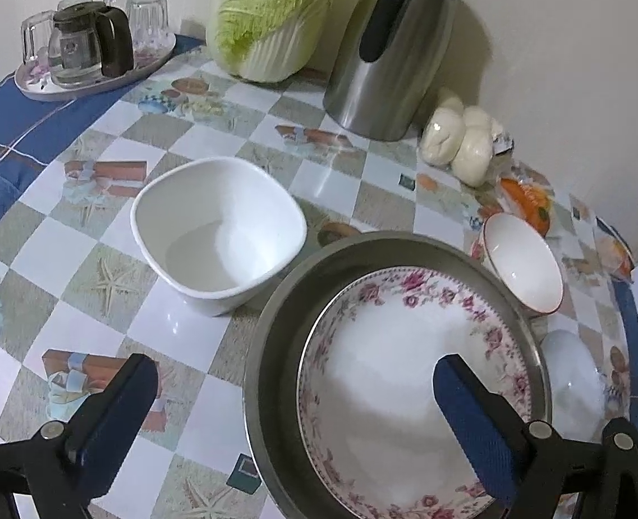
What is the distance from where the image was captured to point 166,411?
0.20 m

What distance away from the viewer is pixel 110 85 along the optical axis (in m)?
0.35

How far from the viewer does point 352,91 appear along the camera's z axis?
0.39m

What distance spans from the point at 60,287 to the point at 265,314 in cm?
17.5

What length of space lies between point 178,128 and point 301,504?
369mm

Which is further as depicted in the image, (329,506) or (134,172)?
(134,172)

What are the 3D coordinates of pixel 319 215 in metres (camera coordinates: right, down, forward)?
(0.001, -0.042, 0.327)

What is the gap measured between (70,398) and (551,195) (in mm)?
706

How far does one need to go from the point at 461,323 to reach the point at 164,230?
0.24 metres

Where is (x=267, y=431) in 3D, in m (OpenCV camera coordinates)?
(-0.025, 0.086, 0.157)

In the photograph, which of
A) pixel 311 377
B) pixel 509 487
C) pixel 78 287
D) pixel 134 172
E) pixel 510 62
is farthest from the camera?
pixel 510 62

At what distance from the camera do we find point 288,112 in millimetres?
413

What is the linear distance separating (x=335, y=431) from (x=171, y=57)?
53.3 centimetres

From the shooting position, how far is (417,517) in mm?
158

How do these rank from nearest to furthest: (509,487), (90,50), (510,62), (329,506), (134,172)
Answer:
1. (509,487)
2. (329,506)
3. (134,172)
4. (90,50)
5. (510,62)

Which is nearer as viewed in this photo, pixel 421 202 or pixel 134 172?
pixel 134 172

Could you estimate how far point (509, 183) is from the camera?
0.42 meters

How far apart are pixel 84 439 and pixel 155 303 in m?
0.19

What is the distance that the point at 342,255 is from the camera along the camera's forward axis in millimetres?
235

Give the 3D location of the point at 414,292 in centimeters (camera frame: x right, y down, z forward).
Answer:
(7.2, 2.5, 25.0)

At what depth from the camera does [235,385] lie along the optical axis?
0.732 feet

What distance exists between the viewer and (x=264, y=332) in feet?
0.61

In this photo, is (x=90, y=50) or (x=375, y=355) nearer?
(x=375, y=355)
